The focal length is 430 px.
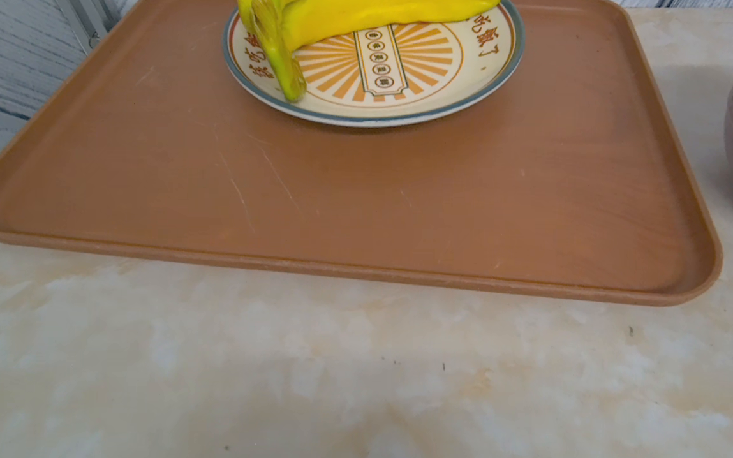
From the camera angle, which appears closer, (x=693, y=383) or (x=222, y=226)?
(x=693, y=383)

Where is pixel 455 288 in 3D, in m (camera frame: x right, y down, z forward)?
(0.043, 0.027, 0.201)

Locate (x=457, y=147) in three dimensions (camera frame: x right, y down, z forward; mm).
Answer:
(55, -44, 254)

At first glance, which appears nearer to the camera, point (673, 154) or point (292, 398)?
point (292, 398)

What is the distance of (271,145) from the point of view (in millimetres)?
260

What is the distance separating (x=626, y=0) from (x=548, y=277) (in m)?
0.294

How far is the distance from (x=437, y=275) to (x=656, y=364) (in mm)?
99

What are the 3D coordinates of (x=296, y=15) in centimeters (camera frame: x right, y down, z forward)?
(-4.4, -12.7, 28.2)

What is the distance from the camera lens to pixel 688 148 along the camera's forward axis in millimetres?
252

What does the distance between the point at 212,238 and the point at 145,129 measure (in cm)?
10.1

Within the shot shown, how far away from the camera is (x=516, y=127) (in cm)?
26.3

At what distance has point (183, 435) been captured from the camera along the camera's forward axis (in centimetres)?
16.8

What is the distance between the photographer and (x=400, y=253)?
0.210 metres

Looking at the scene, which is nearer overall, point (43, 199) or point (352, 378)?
point (352, 378)

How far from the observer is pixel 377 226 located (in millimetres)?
219

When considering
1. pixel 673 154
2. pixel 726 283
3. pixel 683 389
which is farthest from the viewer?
pixel 673 154

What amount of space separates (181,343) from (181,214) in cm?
6.8

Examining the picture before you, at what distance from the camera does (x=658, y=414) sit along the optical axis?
16.5 cm

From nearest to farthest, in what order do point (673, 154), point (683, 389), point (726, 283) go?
1. point (683, 389)
2. point (726, 283)
3. point (673, 154)

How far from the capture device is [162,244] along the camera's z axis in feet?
0.719

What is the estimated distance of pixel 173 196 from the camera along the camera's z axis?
0.781ft

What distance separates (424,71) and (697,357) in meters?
0.209

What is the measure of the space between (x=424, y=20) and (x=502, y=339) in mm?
223
